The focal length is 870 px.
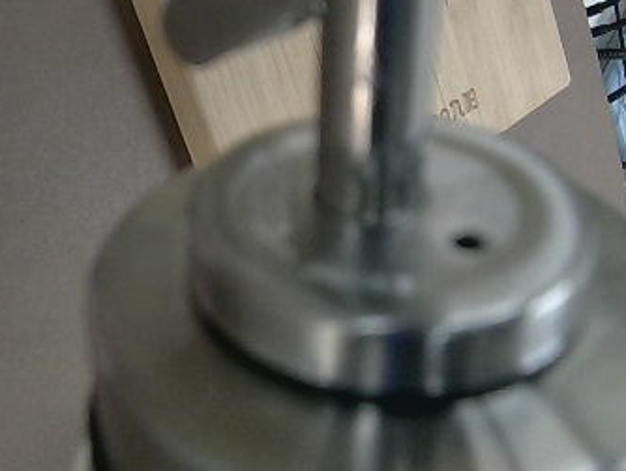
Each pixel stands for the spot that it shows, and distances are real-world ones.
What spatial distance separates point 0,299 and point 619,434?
21.4 cm

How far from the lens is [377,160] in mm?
115

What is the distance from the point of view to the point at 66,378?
11.46 inches

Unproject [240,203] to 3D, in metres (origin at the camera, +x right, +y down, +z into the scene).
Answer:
(-0.010, -0.005, 0.125)

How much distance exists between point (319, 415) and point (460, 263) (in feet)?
0.087

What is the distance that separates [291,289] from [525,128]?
384 mm

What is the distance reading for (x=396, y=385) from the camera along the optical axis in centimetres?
10.8

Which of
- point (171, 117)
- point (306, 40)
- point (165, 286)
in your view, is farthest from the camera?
point (306, 40)

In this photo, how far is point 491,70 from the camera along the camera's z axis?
1.389 feet

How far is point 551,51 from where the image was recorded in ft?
1.500

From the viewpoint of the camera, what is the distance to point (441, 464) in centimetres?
10.5

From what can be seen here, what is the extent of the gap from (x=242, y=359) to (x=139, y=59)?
21.6 centimetres

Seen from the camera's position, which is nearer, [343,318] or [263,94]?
[343,318]

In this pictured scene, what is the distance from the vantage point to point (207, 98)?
1.011 ft

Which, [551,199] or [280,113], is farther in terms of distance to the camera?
[280,113]

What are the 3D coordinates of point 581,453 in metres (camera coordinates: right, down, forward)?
(0.032, 0.026, 0.108)

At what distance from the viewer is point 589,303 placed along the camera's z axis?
0.119m

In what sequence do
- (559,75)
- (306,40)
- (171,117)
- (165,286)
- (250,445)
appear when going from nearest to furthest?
(250,445) < (165,286) < (171,117) < (306,40) < (559,75)

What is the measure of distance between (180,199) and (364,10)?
5.2 centimetres

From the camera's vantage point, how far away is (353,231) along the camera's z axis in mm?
119

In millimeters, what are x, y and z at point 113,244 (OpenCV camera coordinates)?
(-32, 2, 138)

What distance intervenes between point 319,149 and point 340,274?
0.019 m

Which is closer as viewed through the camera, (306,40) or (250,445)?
(250,445)
